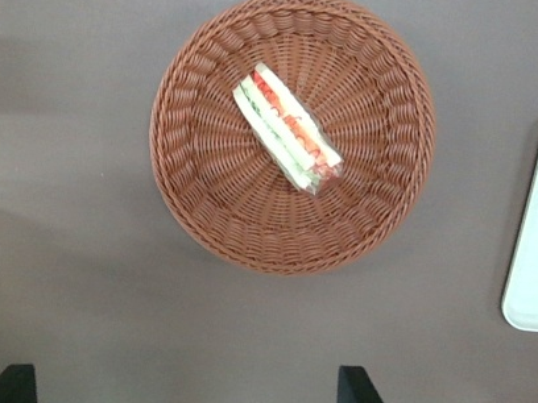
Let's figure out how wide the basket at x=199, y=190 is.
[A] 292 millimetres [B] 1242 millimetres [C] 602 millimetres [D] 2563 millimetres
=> A
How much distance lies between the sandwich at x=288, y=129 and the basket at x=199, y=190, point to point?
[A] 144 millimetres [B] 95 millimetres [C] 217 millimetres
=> A
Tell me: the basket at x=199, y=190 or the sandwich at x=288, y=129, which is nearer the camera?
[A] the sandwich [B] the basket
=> A
